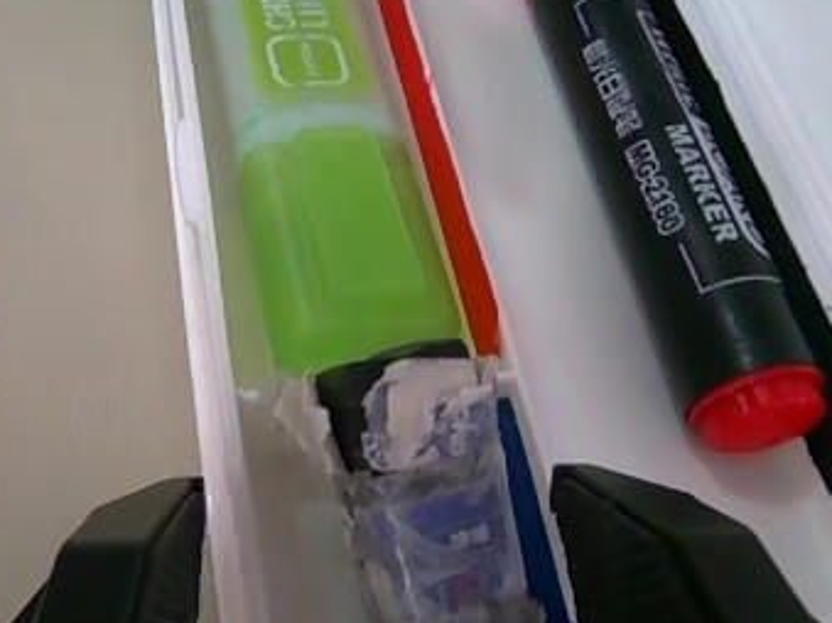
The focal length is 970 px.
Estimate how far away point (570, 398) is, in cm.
14.6
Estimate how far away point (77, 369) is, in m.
0.14
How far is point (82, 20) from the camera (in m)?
0.18
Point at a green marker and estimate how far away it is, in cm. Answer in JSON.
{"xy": [352, 275], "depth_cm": 12.6}
